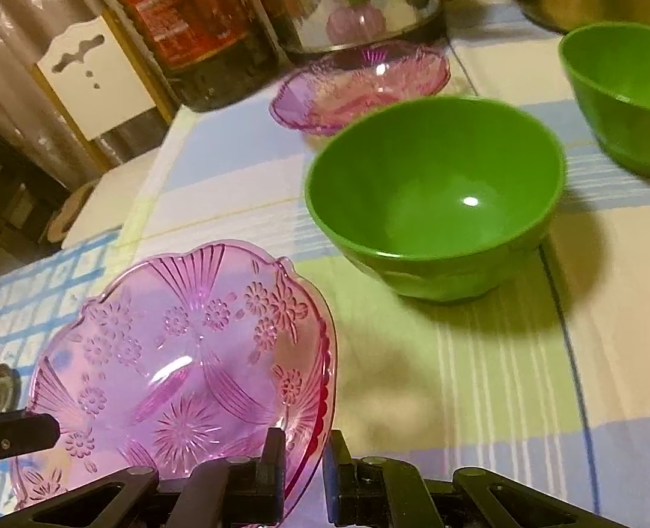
Prompt: Can you tell how much farther the camera is from the spot at [74, 245] than from the spot at [286, 343] (inches)?
Response: 36.9 in

Prompt: Can you tell how much farther the camera is from the spot at [335, 106] than from the spot at [373, 173] (inches)?
Response: 6.9 in

Prompt: Can you tell how much farther the camera is from the spot at [19, 100] than from the spot at [405, 81] (inches)?
Response: 46.1 in

Prompt: Camera distance of the spot at [276, 333] (inches)?
Response: 7.5 in

Prompt: Estimate the distance that separates the spot at [405, 81] and the spot at [19, 100]. (in inches)
Response: 76.6 in

Prompt: Give the 3D distance separating the spot at [335, 106] and the spot at [286, 343]. (in inches)
Response: 14.3 in

